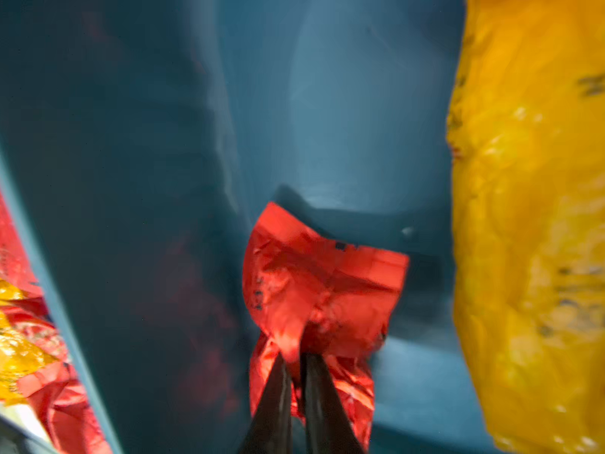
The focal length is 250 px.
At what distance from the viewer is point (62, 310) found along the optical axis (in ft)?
0.193

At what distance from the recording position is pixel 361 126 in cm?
8.7

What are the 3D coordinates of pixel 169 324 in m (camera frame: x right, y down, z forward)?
(-0.044, 0.030, 0.084)

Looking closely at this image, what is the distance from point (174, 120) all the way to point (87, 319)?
0.062m

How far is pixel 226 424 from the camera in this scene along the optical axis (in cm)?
10.9

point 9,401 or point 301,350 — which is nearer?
point 301,350

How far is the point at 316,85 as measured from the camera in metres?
0.088

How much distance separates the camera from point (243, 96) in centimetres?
9.6

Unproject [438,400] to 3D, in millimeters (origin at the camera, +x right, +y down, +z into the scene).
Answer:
(56, 66, 108)

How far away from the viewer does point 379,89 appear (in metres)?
0.082

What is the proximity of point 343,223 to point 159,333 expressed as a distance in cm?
7.2

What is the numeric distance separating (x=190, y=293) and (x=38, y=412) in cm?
15.7

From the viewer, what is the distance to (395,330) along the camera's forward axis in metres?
0.105

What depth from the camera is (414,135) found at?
0.083m

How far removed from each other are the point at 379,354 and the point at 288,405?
0.169ft

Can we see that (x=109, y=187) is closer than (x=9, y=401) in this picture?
Yes

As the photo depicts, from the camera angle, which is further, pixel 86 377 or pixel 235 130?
pixel 235 130

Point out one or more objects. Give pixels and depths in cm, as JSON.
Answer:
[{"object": "storage box", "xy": [132, 196], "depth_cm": 7.3}, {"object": "red tea bag", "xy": [320, 283], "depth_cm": 8.5}]
